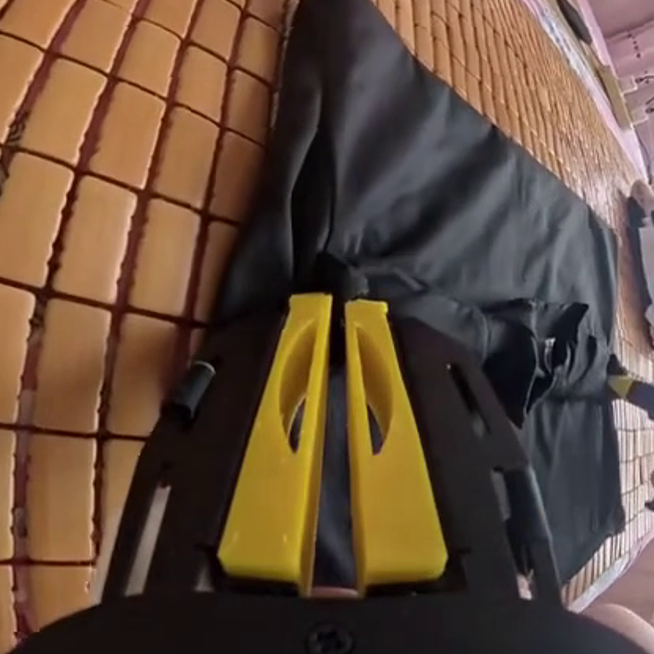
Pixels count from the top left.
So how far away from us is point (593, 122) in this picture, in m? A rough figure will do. The camera is 0.70 m from point (593, 122).
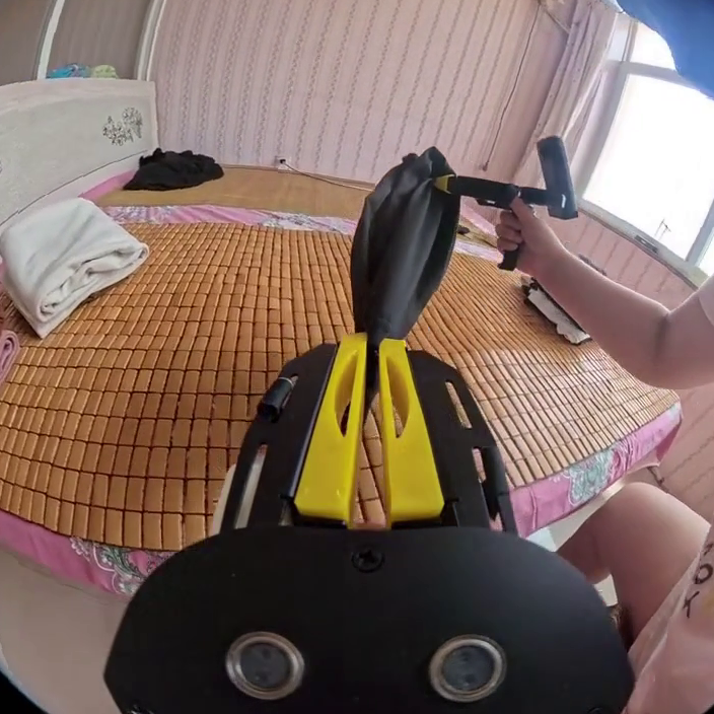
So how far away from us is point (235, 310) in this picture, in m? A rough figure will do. The camera is 0.50 m from point (235, 310).
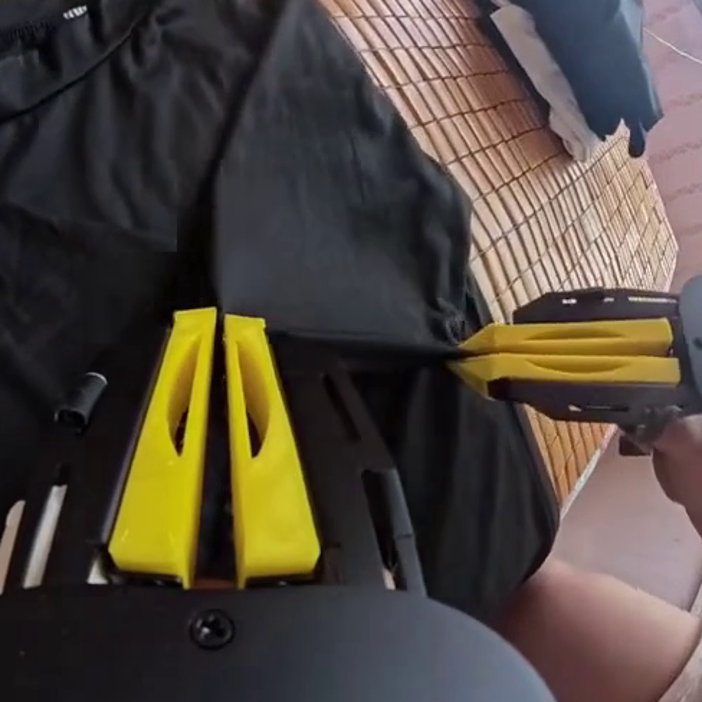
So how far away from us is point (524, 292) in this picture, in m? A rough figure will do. The camera is 0.39 m from point (524, 292).
